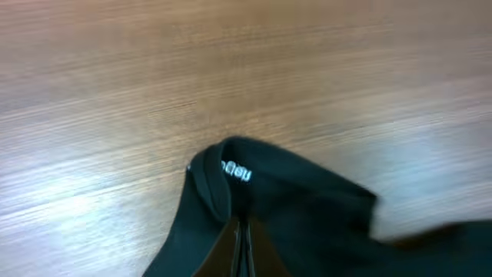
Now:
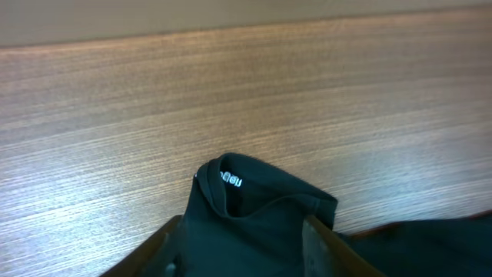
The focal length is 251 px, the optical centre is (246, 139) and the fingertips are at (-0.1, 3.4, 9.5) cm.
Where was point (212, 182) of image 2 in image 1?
[210, 175]
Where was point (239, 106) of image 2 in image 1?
[245, 74]
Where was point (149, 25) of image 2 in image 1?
out of view
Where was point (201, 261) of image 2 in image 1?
out of view
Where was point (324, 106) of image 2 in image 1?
[353, 74]
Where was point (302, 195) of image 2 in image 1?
[332, 191]
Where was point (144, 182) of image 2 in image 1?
[119, 177]
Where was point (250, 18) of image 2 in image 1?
out of view
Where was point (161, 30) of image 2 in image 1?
out of view
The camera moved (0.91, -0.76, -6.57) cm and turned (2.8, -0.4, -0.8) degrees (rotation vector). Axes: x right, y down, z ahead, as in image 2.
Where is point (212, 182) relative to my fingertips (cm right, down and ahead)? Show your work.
Same point in image 1: (210, 175)
Lens distortion: small
With the camera's turn undone = (210, 175) rotated by (-2.8, 0.4, 0.8) degrees = (211, 187)
Disparity in y = 187 - 182 = 5 px, too small to triangulate
Estimated depth ~ 24.1 cm
Right of the camera = (x - centre x) * depth / focal length = (212 - 246) * 24.1 / 251 = -3.3 cm
Down from the camera = (y - centre y) * depth / focal length = (182 - 139) * 24.1 / 251 = 4.1 cm
Offset = (right, down, depth) - fingertips = (-3.3, 4.1, 24.1) - (-0.1, 3.4, 9.5) = (-3.2, 0.7, 14.6) cm
Between the fingers? no
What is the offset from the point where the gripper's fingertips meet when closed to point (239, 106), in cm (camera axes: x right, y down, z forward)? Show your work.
Same point in image 1: (245, 74)
Lens distortion: small
With the camera's turn undone = (245, 74) rotated by (-2.8, 0.4, 0.8) degrees = (248, 87)
Disparity in y = 87 - 106 = -19 px
Pixels from centre = 87 - 139 = -52 px
Depth = (focal length * move down - pixels from centre * move ahead) / disparity = (251 * (-0.76) - (-52) * (-6.57)) / (-19) = (-190.76 - 341.64) / (-19) = -532.4 / (-19) = 28.0 cm
Right of the camera = (x - centre x) * depth / focal length = (239 - 246) * 28.0 / 251 = -0.8 cm
Down from the camera = (y - centre y) * depth / focal length = (106 - 139) * 28.0 / 251 = -3.7 cm
Offset = (right, down, depth) - fingertips = (-0.8, -3.7, 28.0) - (-0.1, 3.4, 9.5) = (-0.7, -7.1, 18.5) cm
Between the fingers? no
